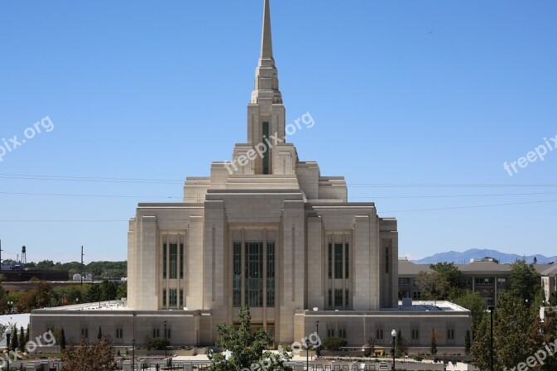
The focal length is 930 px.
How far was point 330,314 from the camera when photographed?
67694 millimetres

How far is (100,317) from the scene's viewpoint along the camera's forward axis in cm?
6795

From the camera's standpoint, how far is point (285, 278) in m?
69.5

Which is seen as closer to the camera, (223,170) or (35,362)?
(35,362)

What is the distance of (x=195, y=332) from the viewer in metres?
67.7

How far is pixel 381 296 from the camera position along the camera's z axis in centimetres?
7569

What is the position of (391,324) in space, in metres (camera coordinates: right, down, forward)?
(8.21, 10.04, 67.07)

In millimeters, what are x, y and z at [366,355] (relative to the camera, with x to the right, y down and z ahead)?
(6078, 11783, 64189)

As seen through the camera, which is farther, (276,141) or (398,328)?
(276,141)

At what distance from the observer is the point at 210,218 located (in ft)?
227

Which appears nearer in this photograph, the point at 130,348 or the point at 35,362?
the point at 35,362

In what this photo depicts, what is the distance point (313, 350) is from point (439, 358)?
885cm

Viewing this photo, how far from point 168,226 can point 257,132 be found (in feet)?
42.5

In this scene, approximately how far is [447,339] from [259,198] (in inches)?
680

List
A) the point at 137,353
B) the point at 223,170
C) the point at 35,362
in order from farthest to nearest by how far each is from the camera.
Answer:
the point at 223,170 > the point at 137,353 > the point at 35,362

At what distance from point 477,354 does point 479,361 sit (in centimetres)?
40

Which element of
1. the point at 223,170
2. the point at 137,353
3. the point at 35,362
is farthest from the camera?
the point at 223,170

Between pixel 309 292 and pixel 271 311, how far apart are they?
322cm

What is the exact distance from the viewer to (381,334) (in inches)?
2642

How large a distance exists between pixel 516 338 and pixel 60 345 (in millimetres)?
35107

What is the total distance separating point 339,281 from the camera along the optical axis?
2806 inches

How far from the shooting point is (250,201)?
69.8m

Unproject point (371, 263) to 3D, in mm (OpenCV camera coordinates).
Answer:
(7097, 5990, 70855)
